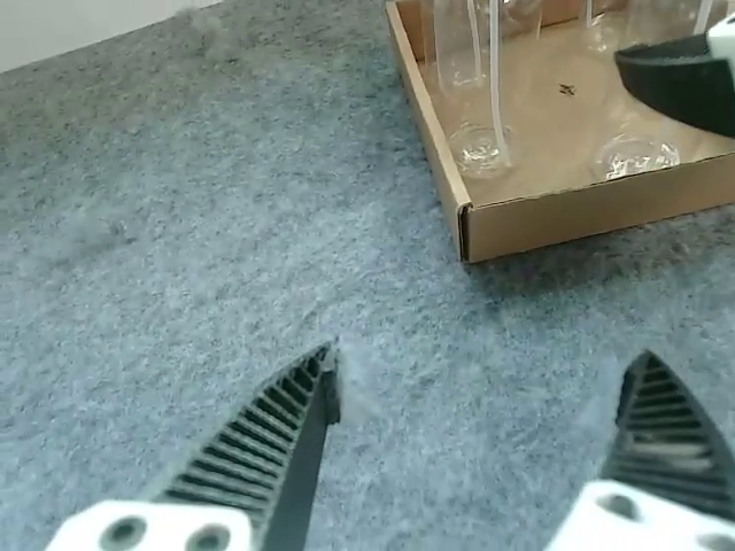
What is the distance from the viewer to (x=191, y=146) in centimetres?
30.8

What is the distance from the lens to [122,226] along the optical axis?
0.282 m

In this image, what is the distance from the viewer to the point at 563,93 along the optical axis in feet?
0.910

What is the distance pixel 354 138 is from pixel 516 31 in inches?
4.59

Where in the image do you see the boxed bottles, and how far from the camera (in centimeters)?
[481, 142], 26.7 centimeters

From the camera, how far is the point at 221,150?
0.301 meters

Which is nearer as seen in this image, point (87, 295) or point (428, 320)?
point (428, 320)

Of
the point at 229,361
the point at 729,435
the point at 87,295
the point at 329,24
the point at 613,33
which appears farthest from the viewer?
the point at 329,24

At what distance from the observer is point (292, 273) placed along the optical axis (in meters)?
0.247

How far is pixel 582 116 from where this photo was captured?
266 mm

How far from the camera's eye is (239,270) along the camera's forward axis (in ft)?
0.829

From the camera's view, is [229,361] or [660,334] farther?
[229,361]

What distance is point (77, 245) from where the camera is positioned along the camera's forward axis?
28.0cm

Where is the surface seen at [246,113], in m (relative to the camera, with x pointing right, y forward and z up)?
(-0.073, 0.315, 0.097)

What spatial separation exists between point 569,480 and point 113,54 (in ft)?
1.287

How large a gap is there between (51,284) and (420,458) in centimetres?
20.8

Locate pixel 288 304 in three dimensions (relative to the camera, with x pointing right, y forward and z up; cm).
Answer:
(-3.6, 23.8, -1.4)

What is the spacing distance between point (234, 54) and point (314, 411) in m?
0.308
